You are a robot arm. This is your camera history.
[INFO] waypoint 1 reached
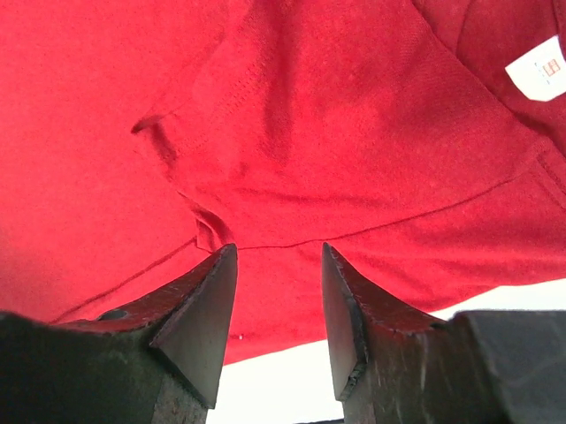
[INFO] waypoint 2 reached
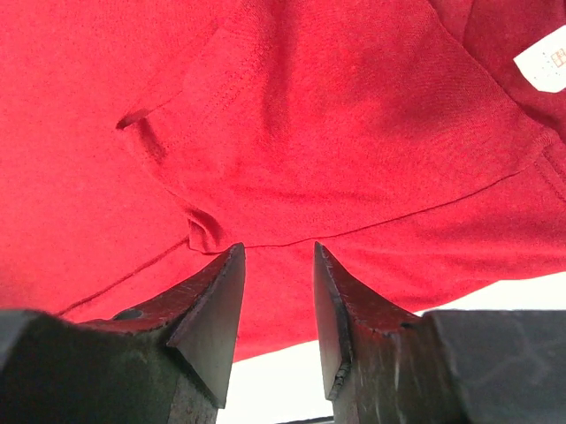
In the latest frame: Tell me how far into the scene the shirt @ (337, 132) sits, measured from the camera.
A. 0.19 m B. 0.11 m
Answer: A. 0.19 m
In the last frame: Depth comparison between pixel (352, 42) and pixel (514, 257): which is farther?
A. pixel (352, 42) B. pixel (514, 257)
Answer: B. pixel (514, 257)
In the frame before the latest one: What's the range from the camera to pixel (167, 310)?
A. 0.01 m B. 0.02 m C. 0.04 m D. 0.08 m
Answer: D. 0.08 m
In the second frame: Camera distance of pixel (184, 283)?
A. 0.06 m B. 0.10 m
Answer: B. 0.10 m
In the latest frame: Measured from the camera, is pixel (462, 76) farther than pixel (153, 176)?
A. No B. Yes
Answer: A. No
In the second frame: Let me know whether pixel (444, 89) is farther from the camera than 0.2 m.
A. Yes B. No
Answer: B. No
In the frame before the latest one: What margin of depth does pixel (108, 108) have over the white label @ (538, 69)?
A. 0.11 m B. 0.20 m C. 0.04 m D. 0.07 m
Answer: D. 0.07 m
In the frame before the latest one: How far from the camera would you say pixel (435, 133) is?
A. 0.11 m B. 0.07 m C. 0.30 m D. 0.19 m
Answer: D. 0.19 m
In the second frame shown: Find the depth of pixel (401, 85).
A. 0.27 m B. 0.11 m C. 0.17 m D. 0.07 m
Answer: C. 0.17 m
